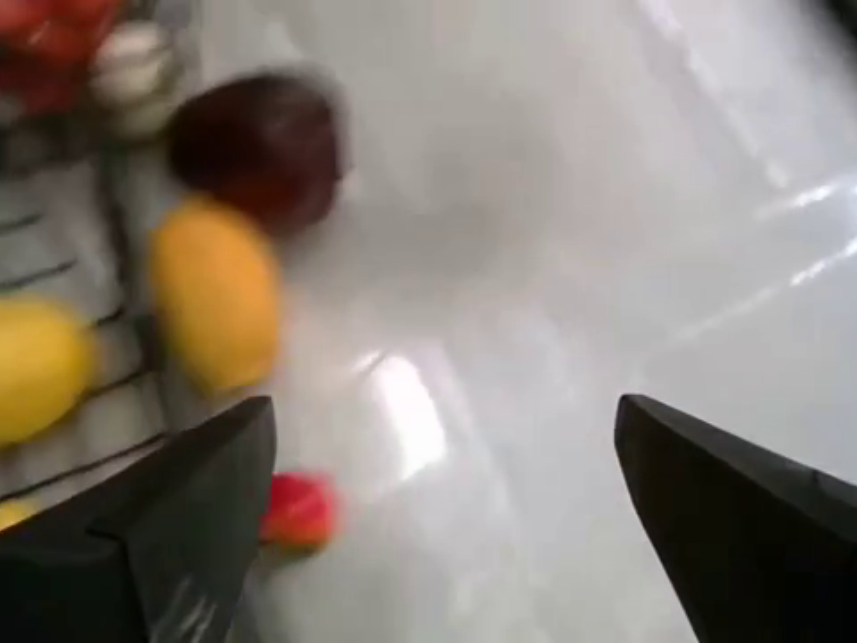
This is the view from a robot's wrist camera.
[request] the dark fruit near (252, 133) how wide
1) 11.7 cm
2) 7.2 cm
[reply] 2) 7.2 cm
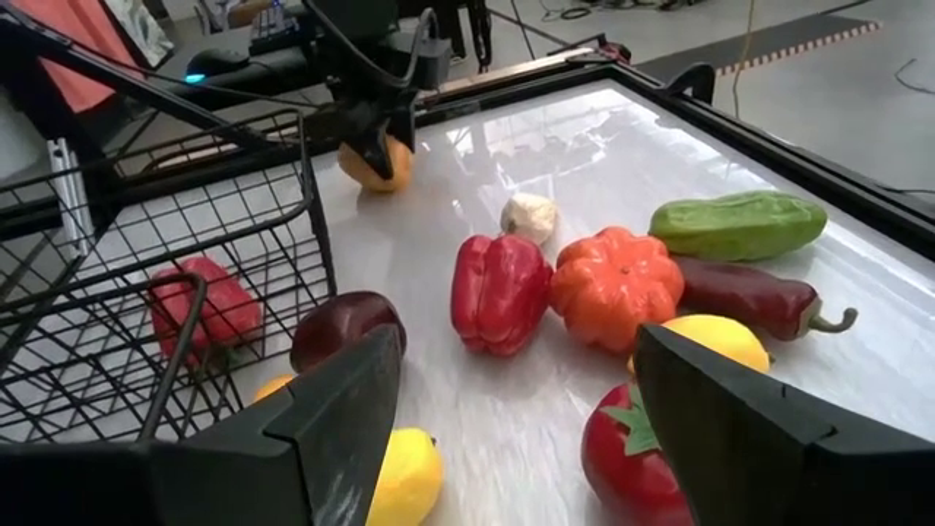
[request] the red pepper near (501, 265) how wide
1) 4.5 cm
2) 6.4 cm
[reply] 2) 6.4 cm
